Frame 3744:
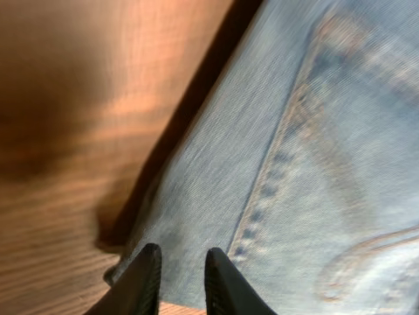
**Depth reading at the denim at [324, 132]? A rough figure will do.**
16 cm.

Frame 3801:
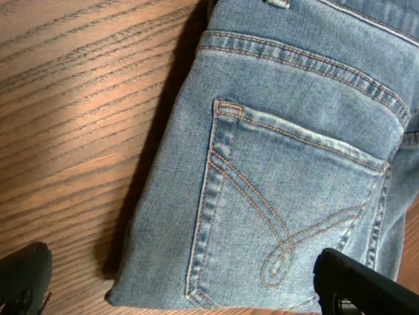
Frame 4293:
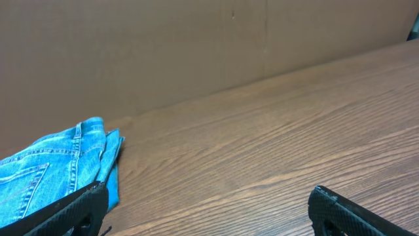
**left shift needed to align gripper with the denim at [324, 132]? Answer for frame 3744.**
No.

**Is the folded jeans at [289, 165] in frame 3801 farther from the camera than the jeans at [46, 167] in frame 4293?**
No.

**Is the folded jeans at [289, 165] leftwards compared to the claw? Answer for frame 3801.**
No.

